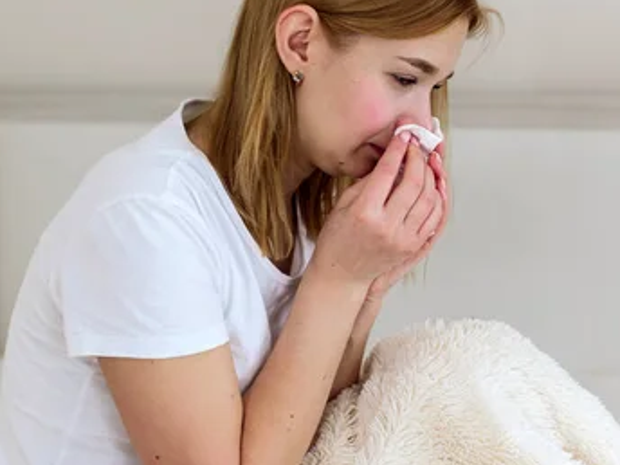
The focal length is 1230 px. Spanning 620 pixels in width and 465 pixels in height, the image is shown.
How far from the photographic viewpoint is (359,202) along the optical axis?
1.08m

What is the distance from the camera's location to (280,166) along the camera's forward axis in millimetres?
1127

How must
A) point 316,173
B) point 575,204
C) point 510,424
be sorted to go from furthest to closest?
point 575,204 > point 316,173 > point 510,424

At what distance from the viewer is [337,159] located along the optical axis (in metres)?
1.14

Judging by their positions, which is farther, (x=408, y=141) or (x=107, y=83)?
(x=107, y=83)

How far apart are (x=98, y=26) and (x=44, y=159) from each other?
0.78 ft

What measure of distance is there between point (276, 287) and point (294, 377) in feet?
0.42

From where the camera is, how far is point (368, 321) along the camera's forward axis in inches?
47.7

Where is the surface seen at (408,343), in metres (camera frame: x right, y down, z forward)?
(0.09, 0.10, 1.13)

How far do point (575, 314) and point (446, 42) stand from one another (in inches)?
31.5

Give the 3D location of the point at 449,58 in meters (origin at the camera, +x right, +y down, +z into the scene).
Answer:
(0.13, -0.16, 1.12)

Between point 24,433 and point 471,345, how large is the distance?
0.40m

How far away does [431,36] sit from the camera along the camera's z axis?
1087 mm

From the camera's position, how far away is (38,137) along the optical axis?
80.2 inches

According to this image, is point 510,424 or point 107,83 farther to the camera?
point 107,83

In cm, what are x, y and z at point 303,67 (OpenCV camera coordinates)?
(-1, -15, 110)

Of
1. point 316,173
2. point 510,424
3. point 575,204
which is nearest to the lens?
point 510,424

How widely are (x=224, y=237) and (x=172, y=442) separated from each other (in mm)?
186

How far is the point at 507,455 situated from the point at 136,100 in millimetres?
1150

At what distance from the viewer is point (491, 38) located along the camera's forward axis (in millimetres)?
1822

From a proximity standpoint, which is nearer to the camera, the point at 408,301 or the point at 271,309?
the point at 271,309

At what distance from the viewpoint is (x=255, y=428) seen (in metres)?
1.03

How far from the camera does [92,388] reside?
1061mm
